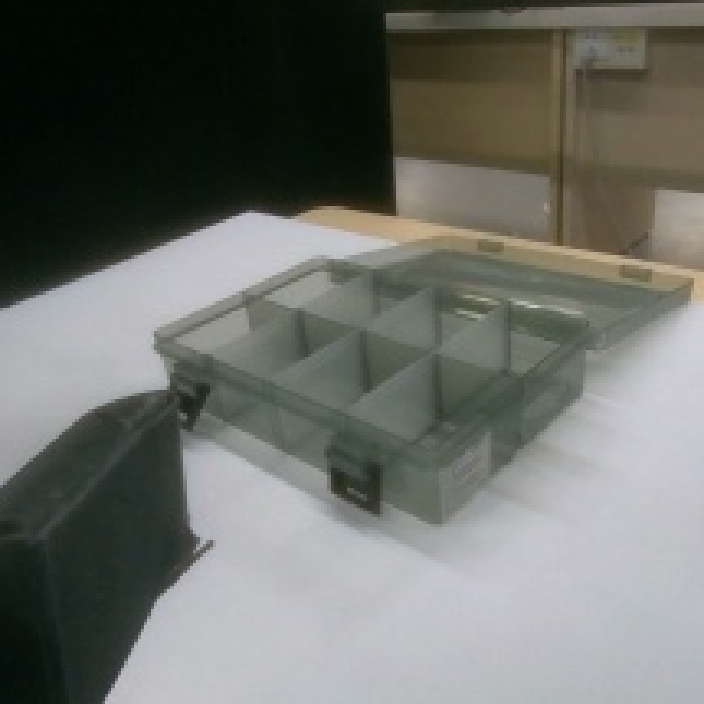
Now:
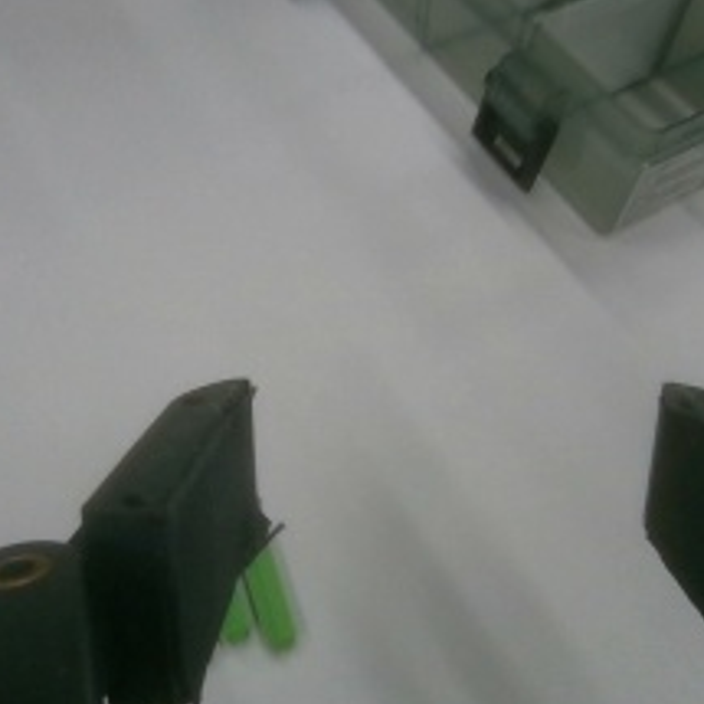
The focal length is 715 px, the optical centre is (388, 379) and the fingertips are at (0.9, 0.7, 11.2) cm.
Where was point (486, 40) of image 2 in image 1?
[322, 434]
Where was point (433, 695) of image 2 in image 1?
out of view
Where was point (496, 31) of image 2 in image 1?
[326, 426]
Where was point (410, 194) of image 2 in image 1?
[300, 543]
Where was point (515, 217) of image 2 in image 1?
[377, 534]
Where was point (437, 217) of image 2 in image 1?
[322, 552]
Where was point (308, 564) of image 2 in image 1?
out of view
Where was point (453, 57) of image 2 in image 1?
[305, 450]
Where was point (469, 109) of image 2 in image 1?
[324, 477]
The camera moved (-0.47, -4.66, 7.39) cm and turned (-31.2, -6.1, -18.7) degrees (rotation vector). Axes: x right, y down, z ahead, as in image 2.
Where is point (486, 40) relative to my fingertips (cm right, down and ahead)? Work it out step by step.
Match in image 1: (322, 434)
Lens distortion: small
Without the rotation = (322, 434) rotated by (31.2, 6.1, 18.7) degrees = (449, 11)
Disparity in x = 449 − 486 = -37 px
Pixels from centre = 449 − 388 = 61 px
Depth = (focal length × move right − pixels from centre × move ahead) / disparity = (715 × (-0.47) − 61 × 7.39) / (-37) = (-336.05 − 450.79) / (-37) = -786.84 / (-37) = 21.3 cm
Right of the camera = (x − centre x) × depth / focal length = (486 − 388) × 21.3 / 715 = 2.9 cm
Down from the camera = (y − centre y) × depth / focal length = (40 − 379) × 21.3 / 715 = -10.1 cm
Offset = (right, down, depth) − fingertips = (2.9, -10.1, 21.3) − (0.9, 0.7, 11.2) = (2.0, -10.8, 10.1) cm
Between the fingers? no
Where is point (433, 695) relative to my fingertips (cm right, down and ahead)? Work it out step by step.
Match in image 1: out of view, so can't triangulate
Depth by eye ≈ 14.9 cm
Right of the camera = (x − centre x) × depth / focal length = (433 − 388) × 14.9 / 715 = 0.9 cm
Down from the camera = (y − centre y) × depth / focal length = (695 − 379) × 14.9 / 715 = 6.6 cm
Offset = (right, down, depth) − fingertips = (0.9, 6.6, 14.9) − (0.9, 0.7, 11.2) = (0.0, 5.9, 3.7) cm
Between the fingers? no
